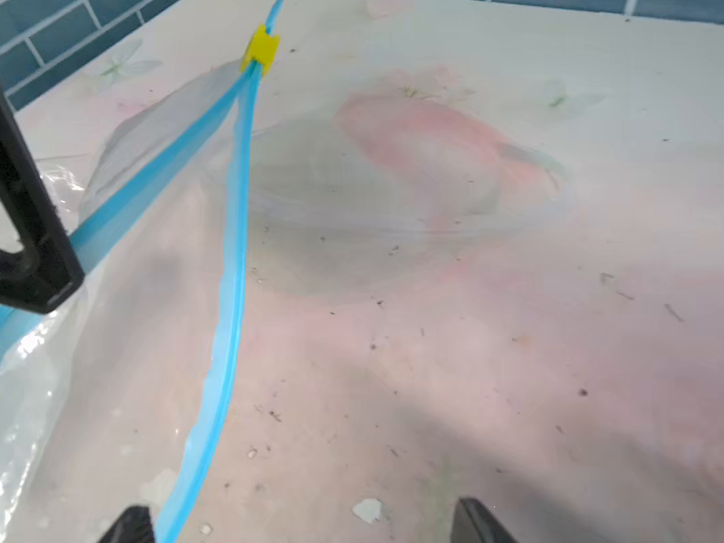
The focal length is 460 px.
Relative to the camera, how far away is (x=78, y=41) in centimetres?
55.8

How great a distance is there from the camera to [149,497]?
211 mm

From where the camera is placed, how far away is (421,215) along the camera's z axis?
29.7 cm

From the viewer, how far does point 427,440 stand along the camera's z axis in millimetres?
215

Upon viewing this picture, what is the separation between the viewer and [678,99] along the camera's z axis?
32.8 centimetres

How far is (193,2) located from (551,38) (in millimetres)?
451

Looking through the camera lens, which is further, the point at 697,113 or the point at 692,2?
the point at 692,2

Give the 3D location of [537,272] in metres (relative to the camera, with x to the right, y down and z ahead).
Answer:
(0.091, 0.000, 0.262)

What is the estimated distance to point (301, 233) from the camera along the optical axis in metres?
0.301

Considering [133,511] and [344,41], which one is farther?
[344,41]

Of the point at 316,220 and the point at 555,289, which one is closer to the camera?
the point at 555,289

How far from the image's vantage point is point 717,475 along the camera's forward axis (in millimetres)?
198

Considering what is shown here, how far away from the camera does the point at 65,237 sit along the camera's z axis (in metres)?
0.108

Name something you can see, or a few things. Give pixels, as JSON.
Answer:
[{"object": "yellow slider", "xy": [261, 48]}]

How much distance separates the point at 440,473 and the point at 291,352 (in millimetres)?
92

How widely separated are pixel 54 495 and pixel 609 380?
272 mm

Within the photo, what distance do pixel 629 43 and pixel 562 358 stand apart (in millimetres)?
265

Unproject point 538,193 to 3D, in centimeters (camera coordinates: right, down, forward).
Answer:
(10.4, -4.4, 29.6)
